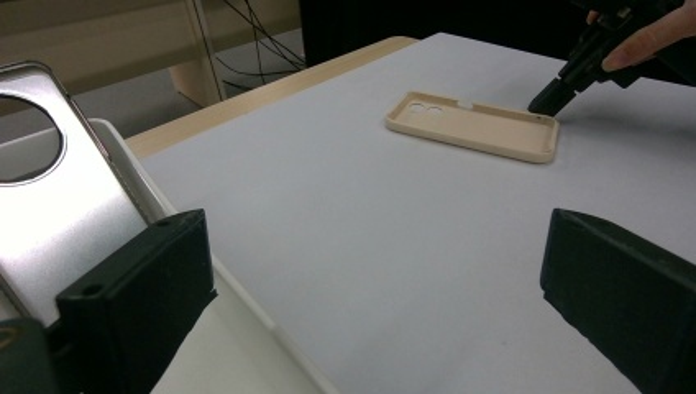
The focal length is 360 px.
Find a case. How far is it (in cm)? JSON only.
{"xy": [471, 123], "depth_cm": 38.9}
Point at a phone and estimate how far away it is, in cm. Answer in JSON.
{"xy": [56, 197], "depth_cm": 20.8}
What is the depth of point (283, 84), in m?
0.54
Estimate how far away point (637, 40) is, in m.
0.29
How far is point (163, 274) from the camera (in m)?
0.07
